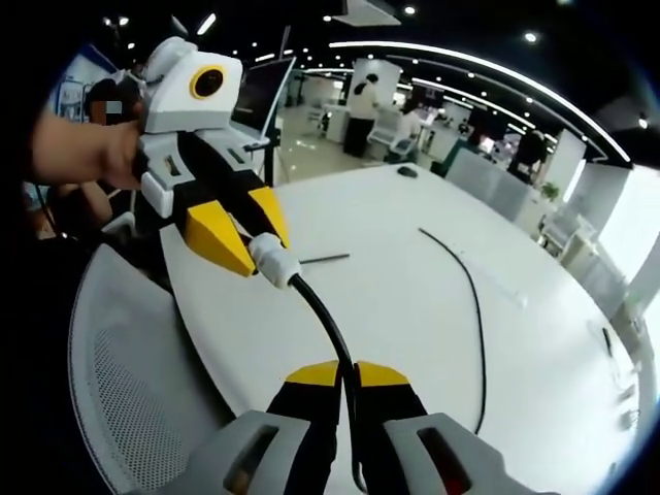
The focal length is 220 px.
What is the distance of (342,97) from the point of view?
4.321 meters

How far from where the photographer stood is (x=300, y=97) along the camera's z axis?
4.304 meters

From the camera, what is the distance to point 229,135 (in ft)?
0.483

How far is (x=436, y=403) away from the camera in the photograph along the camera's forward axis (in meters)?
0.239

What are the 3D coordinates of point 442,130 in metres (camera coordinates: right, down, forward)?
(2.595, -3.171, 4.376)

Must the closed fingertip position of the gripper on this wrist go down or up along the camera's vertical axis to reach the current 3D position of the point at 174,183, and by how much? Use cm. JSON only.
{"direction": "up", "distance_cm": 10.3}

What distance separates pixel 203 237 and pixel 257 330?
22.9 centimetres

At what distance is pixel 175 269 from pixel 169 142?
322 mm

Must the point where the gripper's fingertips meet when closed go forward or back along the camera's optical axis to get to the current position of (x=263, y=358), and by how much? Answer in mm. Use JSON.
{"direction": "forward", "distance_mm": 134}

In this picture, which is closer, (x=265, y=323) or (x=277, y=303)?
(x=265, y=323)

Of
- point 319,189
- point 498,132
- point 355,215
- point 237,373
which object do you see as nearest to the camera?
point 237,373

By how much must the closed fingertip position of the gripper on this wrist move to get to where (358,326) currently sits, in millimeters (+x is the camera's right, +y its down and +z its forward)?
(25, 46, 200)

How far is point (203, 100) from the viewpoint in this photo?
10.3 cm

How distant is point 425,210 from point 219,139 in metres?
0.655

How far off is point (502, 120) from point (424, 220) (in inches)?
128.99

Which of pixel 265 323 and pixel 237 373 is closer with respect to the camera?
pixel 237 373

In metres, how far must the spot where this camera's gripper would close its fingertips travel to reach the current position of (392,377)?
0.048

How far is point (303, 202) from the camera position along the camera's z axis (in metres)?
0.567

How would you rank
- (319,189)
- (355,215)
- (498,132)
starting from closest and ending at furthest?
(355,215)
(319,189)
(498,132)

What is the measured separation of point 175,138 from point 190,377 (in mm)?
282

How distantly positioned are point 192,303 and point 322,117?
15.020 ft

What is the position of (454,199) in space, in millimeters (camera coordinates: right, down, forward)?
(492, -245, 824)

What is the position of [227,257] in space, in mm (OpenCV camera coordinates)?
(-57, 0, 101)

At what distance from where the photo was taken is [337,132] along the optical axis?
3.634 m

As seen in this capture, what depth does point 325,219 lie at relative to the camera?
1.723 ft

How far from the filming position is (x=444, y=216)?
0.677m

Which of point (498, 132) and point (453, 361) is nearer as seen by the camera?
point (453, 361)
